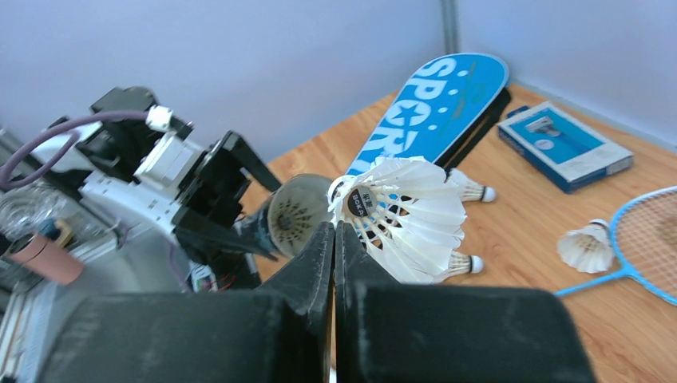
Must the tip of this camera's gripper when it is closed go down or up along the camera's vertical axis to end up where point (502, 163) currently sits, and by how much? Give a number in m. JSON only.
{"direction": "up", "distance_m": 0.068}

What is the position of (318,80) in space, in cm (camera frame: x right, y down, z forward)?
(-4.1, -27.9, 87.3)

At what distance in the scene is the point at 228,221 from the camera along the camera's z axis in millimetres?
413

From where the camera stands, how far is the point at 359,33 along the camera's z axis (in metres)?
0.846

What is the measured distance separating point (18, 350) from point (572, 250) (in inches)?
41.38

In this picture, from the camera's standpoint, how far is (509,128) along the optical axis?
0.660m

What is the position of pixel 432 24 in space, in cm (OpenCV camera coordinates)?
(26.1, -44.3, 91.3)

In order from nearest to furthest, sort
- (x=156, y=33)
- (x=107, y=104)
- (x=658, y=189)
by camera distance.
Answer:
(x=107, y=104), (x=658, y=189), (x=156, y=33)

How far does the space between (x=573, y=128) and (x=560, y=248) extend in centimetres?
25.2

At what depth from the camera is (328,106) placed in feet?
3.036

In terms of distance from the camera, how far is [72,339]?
32 millimetres

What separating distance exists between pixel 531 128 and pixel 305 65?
519 mm

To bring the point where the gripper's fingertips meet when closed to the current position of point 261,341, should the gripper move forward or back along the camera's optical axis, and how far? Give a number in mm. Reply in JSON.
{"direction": "back", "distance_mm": 116}

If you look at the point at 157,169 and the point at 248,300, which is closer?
the point at 248,300

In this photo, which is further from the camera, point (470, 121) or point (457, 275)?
point (470, 121)

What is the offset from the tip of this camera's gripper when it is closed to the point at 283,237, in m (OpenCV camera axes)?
(-0.037, 0.021, 0.131)

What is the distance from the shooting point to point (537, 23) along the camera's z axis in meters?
0.693

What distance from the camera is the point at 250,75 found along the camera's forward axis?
0.798m

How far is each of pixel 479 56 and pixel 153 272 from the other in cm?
92.5

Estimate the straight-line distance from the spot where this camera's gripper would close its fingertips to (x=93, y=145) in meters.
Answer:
0.399

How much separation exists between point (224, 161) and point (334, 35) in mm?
579

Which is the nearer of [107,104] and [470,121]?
[107,104]

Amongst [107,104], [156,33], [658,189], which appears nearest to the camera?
[107,104]

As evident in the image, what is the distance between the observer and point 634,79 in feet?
1.903

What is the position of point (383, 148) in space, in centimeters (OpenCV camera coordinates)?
(10.7, -9.2, 76.0)

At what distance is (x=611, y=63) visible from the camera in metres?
0.602

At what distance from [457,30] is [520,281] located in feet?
2.351
